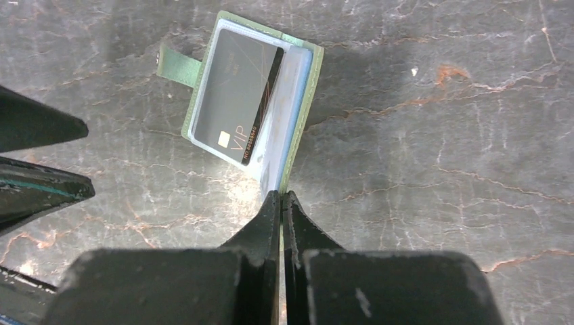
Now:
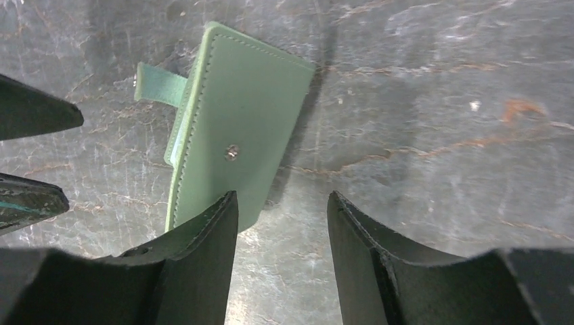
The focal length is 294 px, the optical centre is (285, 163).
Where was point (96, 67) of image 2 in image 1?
[101, 46]
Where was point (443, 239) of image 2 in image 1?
[393, 186]
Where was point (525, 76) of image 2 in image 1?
[452, 47]
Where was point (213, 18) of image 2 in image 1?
[202, 3]
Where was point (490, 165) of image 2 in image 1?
[428, 121]
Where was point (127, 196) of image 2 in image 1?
[126, 160]
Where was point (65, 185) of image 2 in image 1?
[70, 152]
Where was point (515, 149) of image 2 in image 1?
[447, 107]
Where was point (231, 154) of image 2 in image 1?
moved
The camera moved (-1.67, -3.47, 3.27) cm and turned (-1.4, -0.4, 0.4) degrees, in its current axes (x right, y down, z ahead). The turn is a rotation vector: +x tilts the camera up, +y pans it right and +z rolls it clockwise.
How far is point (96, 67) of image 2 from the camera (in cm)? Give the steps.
Match in image 1: (101, 46)
Lens distortion: small
With the camera's turn undone = (101, 46) rotated by (1.4, 0.4, -0.4) degrees = (101, 39)
Shift in y = 39 - 67 = -28 px
Pixels from centre = 39 - 163 = -124 px
Depth = (focal length · move down - pixels from centre · move ahead) / shift = (294 · (-3.47) - (-124) · 3.27) / (-28) = (-1020.18 - (-405.48)) / (-28) = -614.7 / (-28) = 22.0 cm
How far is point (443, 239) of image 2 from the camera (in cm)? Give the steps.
Match in image 1: (393, 186)
Lens distortion: small
With the camera's turn undone = (393, 186) rotated by (1.4, 0.4, -0.4) degrees = (395, 178)
Shift in y = 178 - 239 = -61 px
Pixels from centre = 178 - 163 = 15 px
Depth = (focal length · move down - pixels from centre · move ahead) / shift = (294 · (-3.47) - 15 · 3.27) / (-61) = (-1020.18 - 49.05) / (-61) = -1069.23 / (-61) = 17.5 cm
